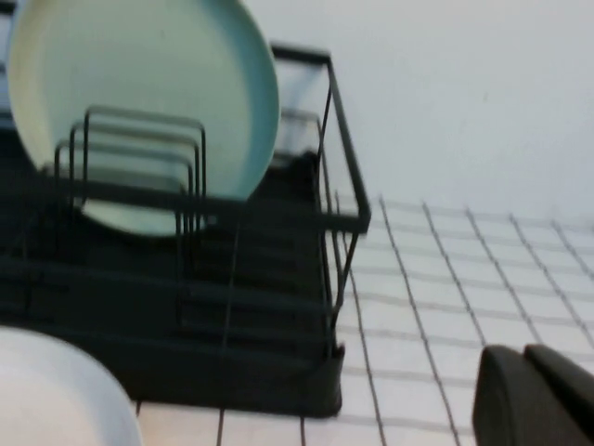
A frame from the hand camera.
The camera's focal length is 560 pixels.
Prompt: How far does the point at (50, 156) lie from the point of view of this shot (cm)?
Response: Around 44 centimetres.

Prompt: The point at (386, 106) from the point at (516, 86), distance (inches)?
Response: Around 5 inches.

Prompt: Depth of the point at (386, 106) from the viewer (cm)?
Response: Around 56 centimetres.

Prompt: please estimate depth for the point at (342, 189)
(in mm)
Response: Around 614 millimetres.

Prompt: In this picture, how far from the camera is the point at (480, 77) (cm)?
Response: Around 55 centimetres.

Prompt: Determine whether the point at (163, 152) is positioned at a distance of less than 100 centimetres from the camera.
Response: Yes.

